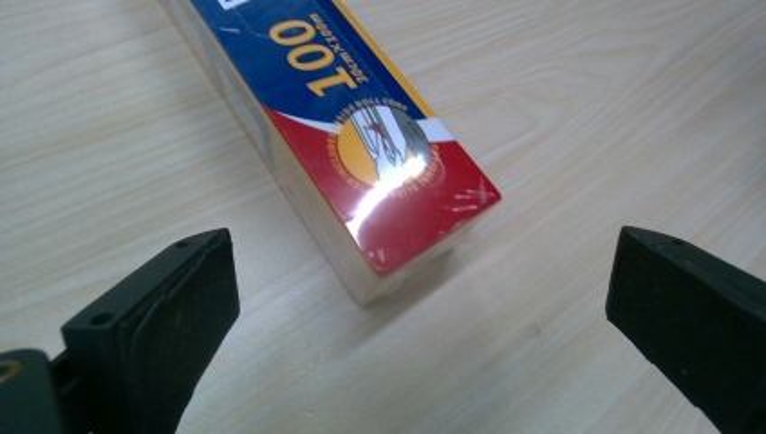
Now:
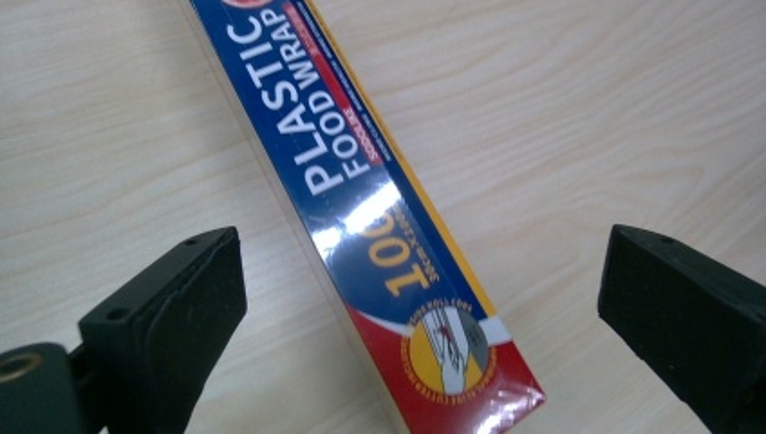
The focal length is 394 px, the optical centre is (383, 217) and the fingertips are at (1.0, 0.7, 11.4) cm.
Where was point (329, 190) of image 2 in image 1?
[243, 6]
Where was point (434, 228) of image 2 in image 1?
[360, 39]
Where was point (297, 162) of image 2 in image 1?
out of view
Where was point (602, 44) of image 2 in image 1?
out of view
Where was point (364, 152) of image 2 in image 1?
out of view
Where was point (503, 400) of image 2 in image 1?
[451, 198]
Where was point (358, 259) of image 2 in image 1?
[276, 64]
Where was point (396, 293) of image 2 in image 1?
[320, 94]
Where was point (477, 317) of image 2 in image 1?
[414, 116]
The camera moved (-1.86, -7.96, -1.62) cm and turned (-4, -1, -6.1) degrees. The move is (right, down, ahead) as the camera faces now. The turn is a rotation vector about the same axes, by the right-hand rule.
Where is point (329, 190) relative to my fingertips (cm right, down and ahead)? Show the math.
In image 1: (243, 6)
Lens distortion: small
With the camera's turn undone = (243, 6) rotated by (4, 1, 6.1) degrees = (270, -44)
Disparity in y = -44 − 190 = -234 px
Pixels from centre = -44 − 217 = -261 px
Depth = (focal length × move down − pixels from centre × move ahead) ÷ disparity = (394 × (-7.96) − (-261) × (-1.62)) ÷ (-234) = (-3136.24 − 422.82) ÷ (-234) = -3559.06 ÷ (-234) = 15.2 cm
Right of the camera = (x − centre x) × depth ÷ focal length = (329 − 383) × 15.2 ÷ 394 = -2.1 cm
Down from the camera = (y − centre y) × depth ÷ focal length = (190 − 217) × 15.2 ÷ 394 = -1.0 cm
Offset = (right, down, depth) − fingertips = (-2.1, -1.0, 15.2) − (1.0, 0.7, 11.4) = (-3.1, -1.7, 3.8) cm
Between the fingers? no
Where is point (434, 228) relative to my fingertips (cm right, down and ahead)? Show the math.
In image 1: (360, 39)
Lens distortion: small
With the camera's turn undone = (360, 39) rotated by (4, 1, 6.1) degrees = (387, 4)
Disparity in y = 4 − 228 = -224 px
Pixels from centre = 4 − 217 = -213 px
Depth = (focal length × move down − pixels from centre × move ahead) ÷ disparity = (394 × (-7.96) − (-213) × (-1.62)) ÷ (-224) = (-3136.24 − 345.06) ÷ (-224) = -3481.3 ÷ (-224) = 15.5 cm
Right of the camera = (x − centre x) × depth ÷ focal length = (434 − 383) × 15.5 ÷ 394 = 2.0 cm
Down from the camera = (y − centre y) × depth ÷ focal length = (228 − 217) × 15.5 ÷ 394 = 0.4 cm
Offset = (right, down, depth) − fingertips = (2.0, 0.4, 15.5) − (1.0, 0.7, 11.4) = (1.0, -0.3, 4.1) cm
Between the fingers? no
